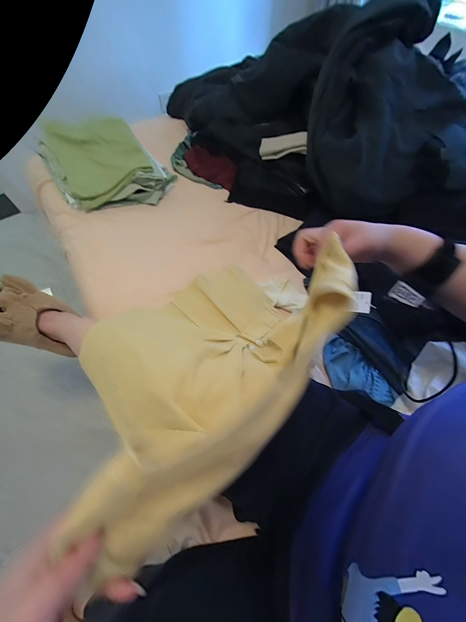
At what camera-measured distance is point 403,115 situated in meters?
0.587

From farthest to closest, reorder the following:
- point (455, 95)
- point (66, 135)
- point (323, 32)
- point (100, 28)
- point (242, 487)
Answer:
point (100, 28), point (66, 135), point (323, 32), point (455, 95), point (242, 487)

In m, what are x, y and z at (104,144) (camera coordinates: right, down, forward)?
(-0.439, -0.566, 0.857)

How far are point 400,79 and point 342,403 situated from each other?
728 mm

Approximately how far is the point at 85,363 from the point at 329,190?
0.723 m

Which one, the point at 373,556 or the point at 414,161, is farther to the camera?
the point at 414,161

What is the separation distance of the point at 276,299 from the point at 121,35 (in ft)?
5.447

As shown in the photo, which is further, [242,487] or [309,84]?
[309,84]

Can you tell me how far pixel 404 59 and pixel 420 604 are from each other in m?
0.926

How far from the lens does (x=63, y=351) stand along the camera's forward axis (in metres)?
0.657

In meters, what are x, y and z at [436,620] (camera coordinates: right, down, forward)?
(0.120, 0.182, 0.148)

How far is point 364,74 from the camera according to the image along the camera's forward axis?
1.913ft

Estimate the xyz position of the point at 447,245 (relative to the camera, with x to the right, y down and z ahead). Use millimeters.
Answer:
(276, -83, 323)

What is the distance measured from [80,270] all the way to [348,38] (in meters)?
0.875

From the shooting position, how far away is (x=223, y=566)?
393 millimetres

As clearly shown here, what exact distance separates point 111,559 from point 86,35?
2010 millimetres

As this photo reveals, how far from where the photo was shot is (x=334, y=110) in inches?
24.04

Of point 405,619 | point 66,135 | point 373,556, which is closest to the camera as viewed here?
point 405,619

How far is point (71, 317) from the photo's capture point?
2.072ft

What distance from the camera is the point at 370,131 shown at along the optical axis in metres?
0.589

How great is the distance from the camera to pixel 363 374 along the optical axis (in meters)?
0.524

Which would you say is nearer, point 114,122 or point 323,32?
point 323,32

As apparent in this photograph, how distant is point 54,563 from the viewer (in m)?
0.166
